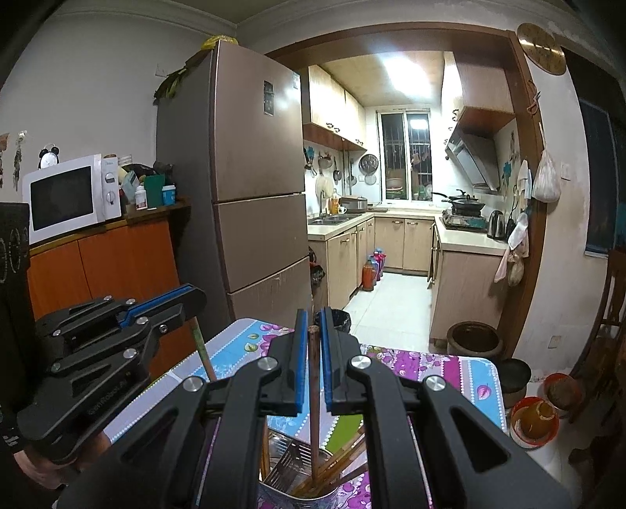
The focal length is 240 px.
Looking through the camera, the cloth-covered counter located at (x=450, y=368) is about 0.46 meters away.
Looking through the camera, pixel (x=481, y=368) is about 0.43 meters away.
Looking through the camera, pixel (x=483, y=140) is about 1.46 meters away.
Looking through the camera, pixel (x=222, y=295) is about 0.92 meters away.
Looking through the camera, pixel (x=466, y=119) is about 1.24 meters away.
Looking through the camera, pixel (x=480, y=232) is about 1.61 meters away.
